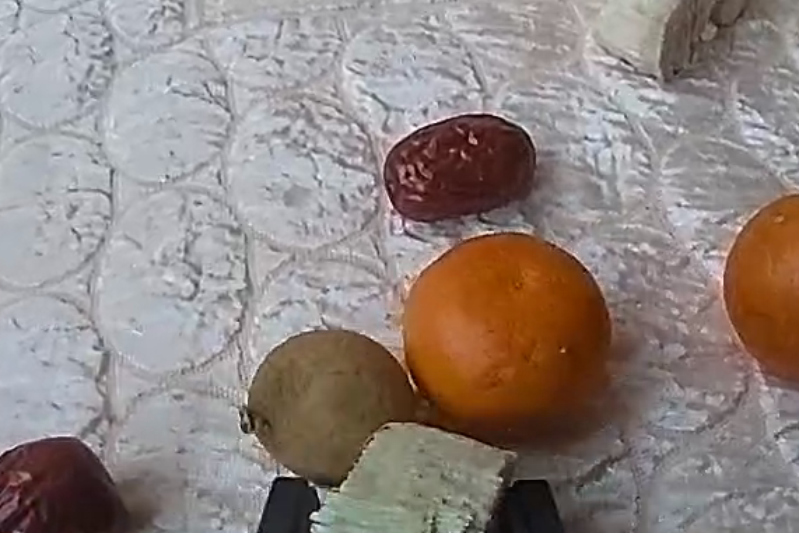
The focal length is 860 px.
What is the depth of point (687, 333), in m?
0.148
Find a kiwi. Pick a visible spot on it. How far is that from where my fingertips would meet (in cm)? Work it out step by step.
Where the fingertips would meet: pixel (402, 529), depth ≈ 13.1 cm
Kiwi: pixel (326, 391), depth ≈ 12.1 cm
Forward = object depth − fingertip depth = 12.1 − 13.1 = -1.0 cm
Right of the fingertips ≈ -1.1 cm
Down from the fingertips ≈ -2.3 cm
Total distance = √(forward² + right² + down²) = √((-1.0)² + (-1.1)² + (-2.3)²) = 2.7 cm
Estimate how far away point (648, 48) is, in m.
0.179
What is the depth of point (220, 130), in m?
0.178
